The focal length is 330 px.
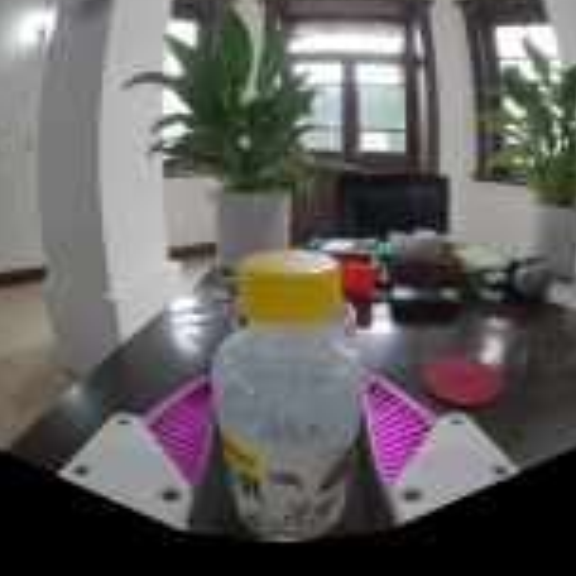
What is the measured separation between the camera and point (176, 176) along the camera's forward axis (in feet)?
10.646

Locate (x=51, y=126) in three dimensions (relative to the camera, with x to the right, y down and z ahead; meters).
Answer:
(-0.979, -0.616, 0.971)

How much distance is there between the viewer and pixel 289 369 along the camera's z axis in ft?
0.351

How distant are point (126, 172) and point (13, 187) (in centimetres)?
212.6

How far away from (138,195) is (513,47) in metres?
3.756

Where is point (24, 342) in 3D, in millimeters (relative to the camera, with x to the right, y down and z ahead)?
(-1616, 415, 1537)

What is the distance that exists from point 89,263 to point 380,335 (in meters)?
1.182

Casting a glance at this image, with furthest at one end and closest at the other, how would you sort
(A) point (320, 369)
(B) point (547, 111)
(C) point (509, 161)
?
(C) point (509, 161)
(B) point (547, 111)
(A) point (320, 369)

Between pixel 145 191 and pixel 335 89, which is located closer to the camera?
pixel 145 191

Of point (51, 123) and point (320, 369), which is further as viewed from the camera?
point (51, 123)

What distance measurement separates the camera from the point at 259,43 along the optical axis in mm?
2828

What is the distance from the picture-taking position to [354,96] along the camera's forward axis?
3.213 meters

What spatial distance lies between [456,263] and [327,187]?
3.120 m

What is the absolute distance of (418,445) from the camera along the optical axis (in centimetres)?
9.4

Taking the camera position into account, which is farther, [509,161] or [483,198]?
[483,198]

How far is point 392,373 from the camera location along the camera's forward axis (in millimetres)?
330

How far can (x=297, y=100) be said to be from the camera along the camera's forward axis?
1.605 feet

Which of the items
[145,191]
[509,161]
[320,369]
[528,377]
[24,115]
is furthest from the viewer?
[24,115]

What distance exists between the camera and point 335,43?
118.29 inches

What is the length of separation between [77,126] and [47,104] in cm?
25.1

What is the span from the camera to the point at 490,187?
9.258 ft

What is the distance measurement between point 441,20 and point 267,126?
3549 millimetres

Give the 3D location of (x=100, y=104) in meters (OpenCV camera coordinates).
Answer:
(-0.687, -0.639, 0.920)
